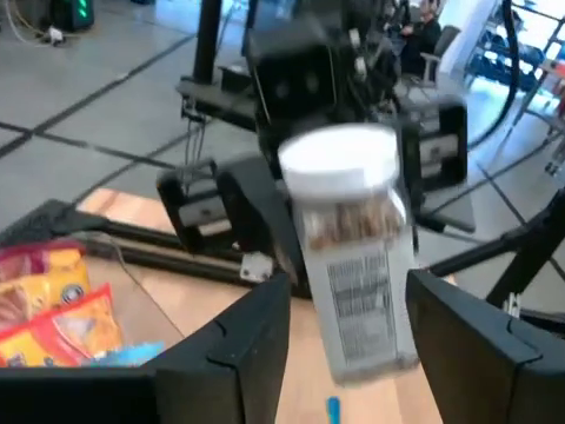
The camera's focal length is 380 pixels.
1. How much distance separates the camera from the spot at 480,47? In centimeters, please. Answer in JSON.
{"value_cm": 445.3}
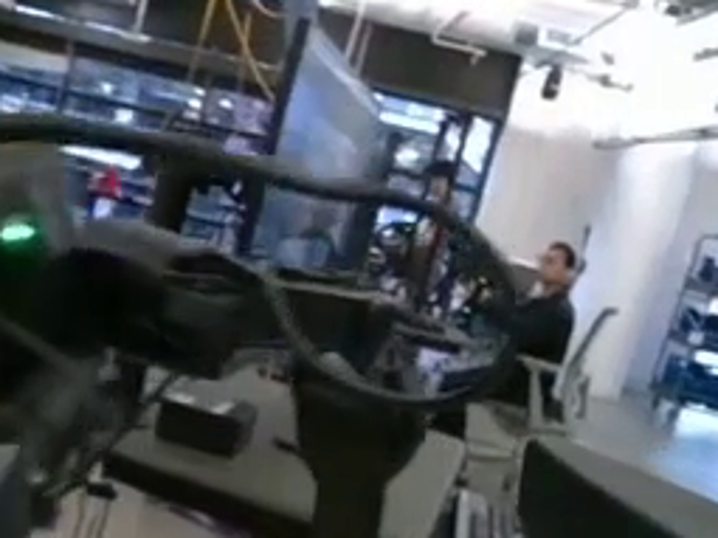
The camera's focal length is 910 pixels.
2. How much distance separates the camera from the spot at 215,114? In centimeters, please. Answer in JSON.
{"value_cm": 512.5}
